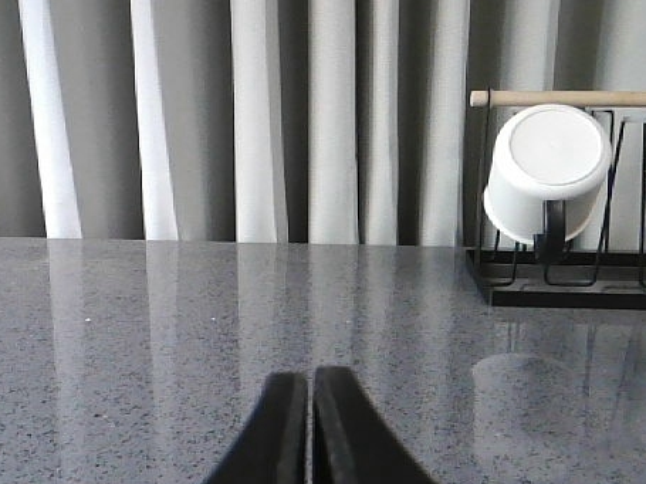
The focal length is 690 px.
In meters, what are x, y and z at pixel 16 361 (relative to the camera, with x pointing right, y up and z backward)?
(-0.214, -0.083, -0.491)

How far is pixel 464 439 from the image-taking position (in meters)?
0.390

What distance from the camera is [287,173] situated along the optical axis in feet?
2.609

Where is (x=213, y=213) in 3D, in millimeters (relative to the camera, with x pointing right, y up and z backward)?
(-128, 33, -817)

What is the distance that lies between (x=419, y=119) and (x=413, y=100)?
2.3 cm

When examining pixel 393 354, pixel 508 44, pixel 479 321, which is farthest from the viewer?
pixel 508 44

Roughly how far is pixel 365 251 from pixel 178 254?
20.2 centimetres

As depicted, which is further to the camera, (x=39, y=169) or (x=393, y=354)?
(x=39, y=169)

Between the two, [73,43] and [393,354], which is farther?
[73,43]

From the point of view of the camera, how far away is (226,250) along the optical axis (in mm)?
762

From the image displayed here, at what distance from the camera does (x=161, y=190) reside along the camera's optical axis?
2.583ft

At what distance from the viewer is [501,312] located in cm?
58.2

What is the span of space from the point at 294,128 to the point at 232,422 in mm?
448

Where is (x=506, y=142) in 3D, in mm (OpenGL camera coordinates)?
(146, 79, -557)

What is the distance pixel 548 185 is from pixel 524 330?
0.375 feet

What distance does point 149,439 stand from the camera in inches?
15.33

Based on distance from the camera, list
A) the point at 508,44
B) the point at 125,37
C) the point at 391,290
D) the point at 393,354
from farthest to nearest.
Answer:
1. the point at 125,37
2. the point at 508,44
3. the point at 391,290
4. the point at 393,354

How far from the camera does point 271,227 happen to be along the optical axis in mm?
795

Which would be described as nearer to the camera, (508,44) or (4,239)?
(508,44)

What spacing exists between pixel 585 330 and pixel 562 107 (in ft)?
0.585

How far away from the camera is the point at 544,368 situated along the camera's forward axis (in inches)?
18.91

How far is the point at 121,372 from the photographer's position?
0.470 meters

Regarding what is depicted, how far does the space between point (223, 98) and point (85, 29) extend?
0.163 metres
